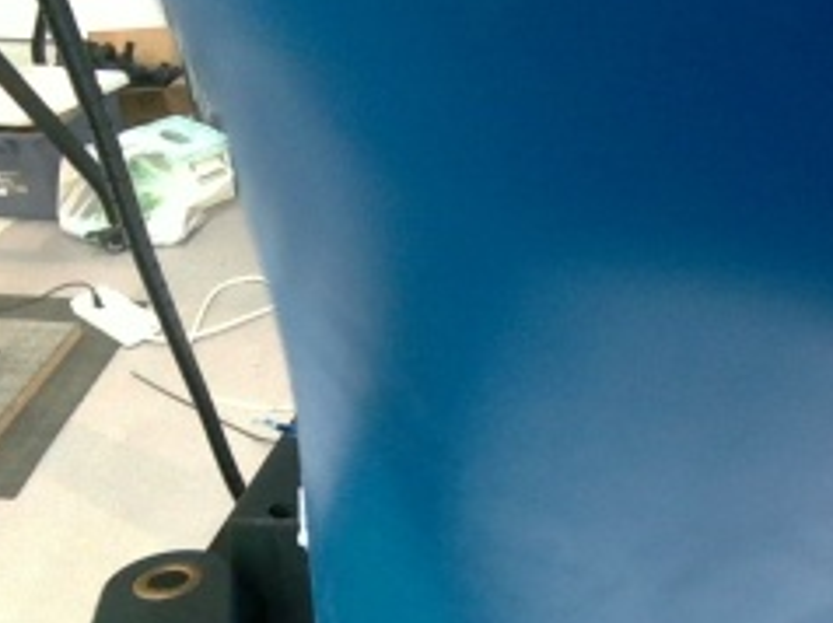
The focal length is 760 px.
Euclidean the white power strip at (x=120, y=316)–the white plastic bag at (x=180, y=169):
20.0 in
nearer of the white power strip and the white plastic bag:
the white power strip
